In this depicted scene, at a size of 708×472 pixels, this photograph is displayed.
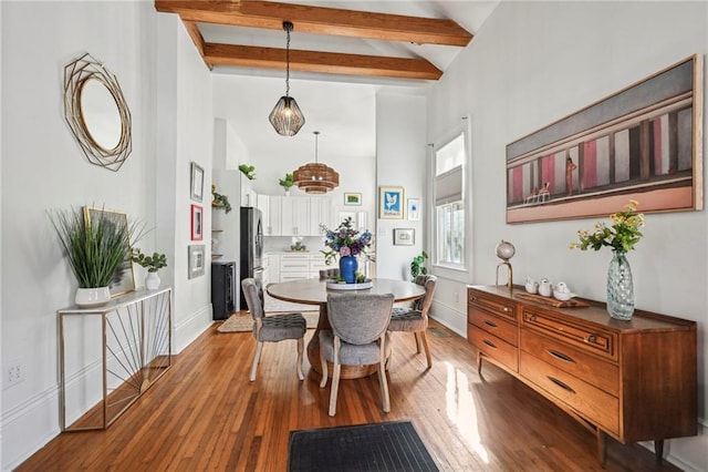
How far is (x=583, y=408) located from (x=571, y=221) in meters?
1.26

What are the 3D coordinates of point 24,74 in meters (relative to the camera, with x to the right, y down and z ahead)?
(-1.82, -0.89, 1.82)

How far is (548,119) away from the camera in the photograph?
2.67m

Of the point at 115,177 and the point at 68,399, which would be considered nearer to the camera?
the point at 68,399

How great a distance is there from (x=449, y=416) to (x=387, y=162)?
3.87m

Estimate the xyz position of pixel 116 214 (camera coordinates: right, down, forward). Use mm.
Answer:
(-1933, -176, 2688)

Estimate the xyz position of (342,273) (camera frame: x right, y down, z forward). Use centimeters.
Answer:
(-11, 34, 299)

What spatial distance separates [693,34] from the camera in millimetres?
1661

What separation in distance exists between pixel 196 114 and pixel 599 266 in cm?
434

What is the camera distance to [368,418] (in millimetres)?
2162

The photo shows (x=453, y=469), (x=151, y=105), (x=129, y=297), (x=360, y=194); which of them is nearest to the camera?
(x=453, y=469)

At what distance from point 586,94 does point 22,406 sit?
3925 millimetres

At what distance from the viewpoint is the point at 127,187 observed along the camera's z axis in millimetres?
2943

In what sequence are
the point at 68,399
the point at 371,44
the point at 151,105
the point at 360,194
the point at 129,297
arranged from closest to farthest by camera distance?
1. the point at 68,399
2. the point at 129,297
3. the point at 151,105
4. the point at 371,44
5. the point at 360,194

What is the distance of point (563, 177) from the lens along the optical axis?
247 centimetres

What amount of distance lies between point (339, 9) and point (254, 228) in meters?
3.56

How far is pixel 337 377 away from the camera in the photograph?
224 centimetres

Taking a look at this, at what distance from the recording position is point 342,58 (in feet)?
15.0

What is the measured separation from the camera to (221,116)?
6188 mm

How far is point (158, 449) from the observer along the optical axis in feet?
6.07

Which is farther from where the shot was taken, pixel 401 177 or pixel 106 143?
pixel 401 177

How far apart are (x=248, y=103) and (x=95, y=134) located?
3.58 metres

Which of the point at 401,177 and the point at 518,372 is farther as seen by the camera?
the point at 401,177
